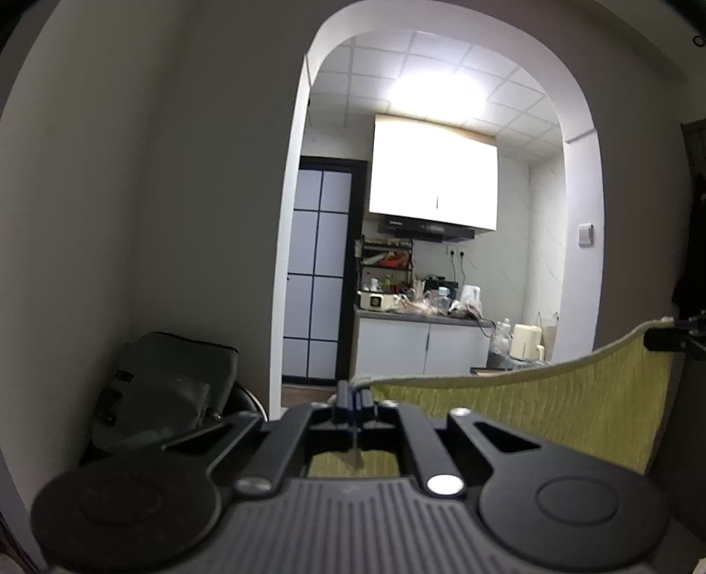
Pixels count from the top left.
Seen from the camera, point (493, 324) lies at a depth of 2.17 m.
The estimated depth of point (543, 232) from the camera is 2.40 m.
The camera sees point (362, 293) at a depth of 2.23 m.
